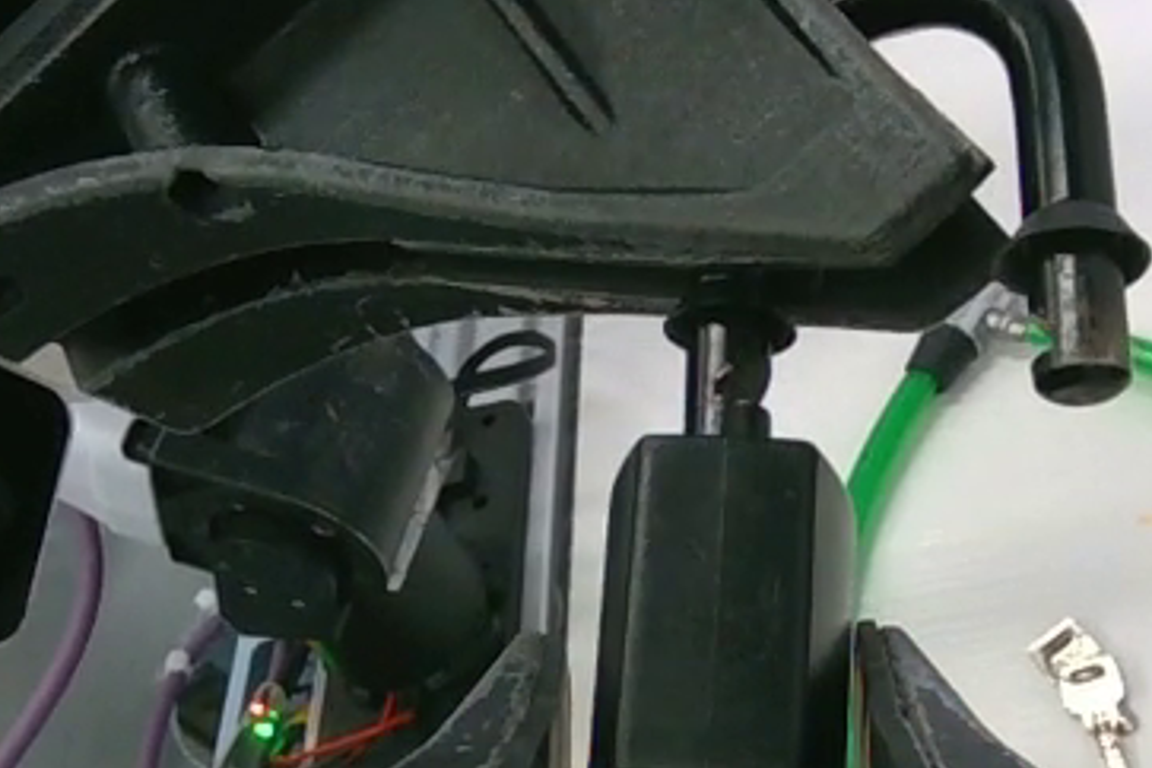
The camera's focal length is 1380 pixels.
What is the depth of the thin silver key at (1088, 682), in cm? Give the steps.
Actual size ≈ 4.3 cm
Edge pixels: (1055, 628), (1129, 750)
Size in the image = sqrt((1129 - 1055)^2 + (750 - 628)^2) = 143 px
Depth = focal length * actual size / size in the image = 1380 * 4.3 / 143 = 41.5 cm
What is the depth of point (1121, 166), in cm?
53.7
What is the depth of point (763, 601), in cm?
12.1
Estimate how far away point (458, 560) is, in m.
0.464
